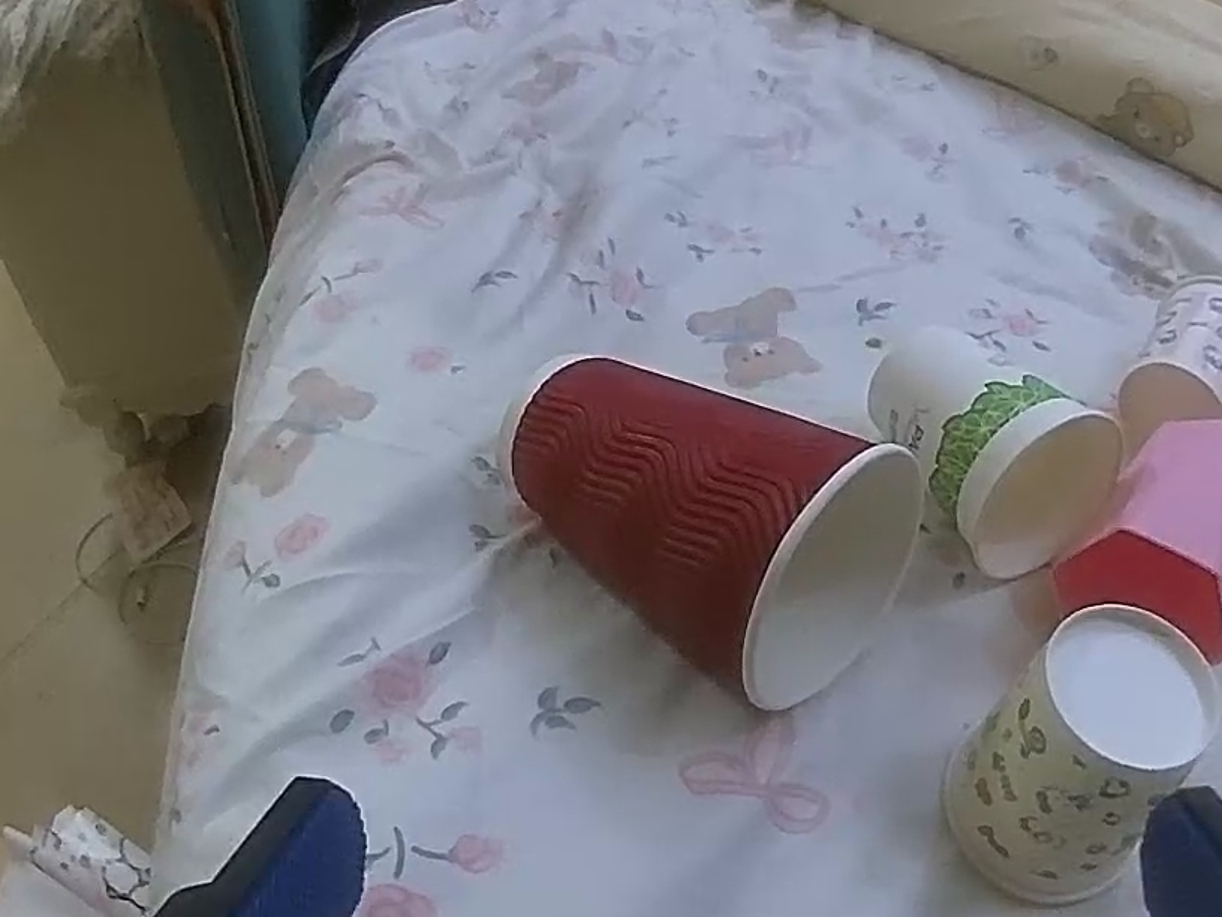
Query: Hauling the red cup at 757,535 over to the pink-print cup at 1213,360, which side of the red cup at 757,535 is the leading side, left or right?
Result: Right
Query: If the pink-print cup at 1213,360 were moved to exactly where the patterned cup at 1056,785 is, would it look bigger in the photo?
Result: Yes
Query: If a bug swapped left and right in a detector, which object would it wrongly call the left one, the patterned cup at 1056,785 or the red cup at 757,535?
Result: The patterned cup
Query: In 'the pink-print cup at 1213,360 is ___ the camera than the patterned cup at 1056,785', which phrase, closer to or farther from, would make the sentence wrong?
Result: Closer to
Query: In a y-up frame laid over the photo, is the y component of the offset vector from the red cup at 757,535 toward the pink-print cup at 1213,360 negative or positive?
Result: Positive
